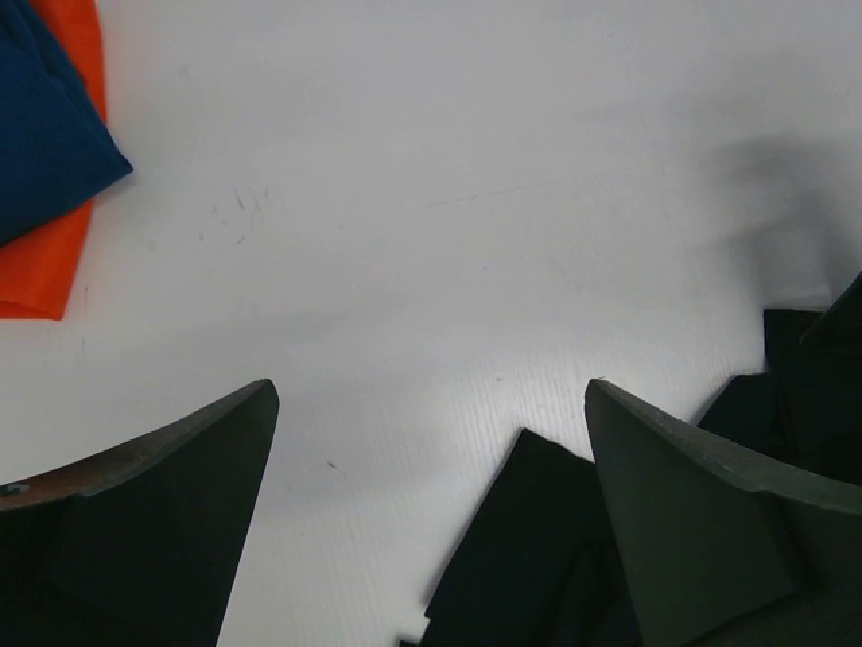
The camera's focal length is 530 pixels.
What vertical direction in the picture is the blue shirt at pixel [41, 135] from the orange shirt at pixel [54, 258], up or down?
up
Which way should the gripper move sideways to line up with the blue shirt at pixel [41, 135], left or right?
left
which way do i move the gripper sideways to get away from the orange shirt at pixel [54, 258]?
right
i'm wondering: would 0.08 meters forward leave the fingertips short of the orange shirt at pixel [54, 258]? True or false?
true
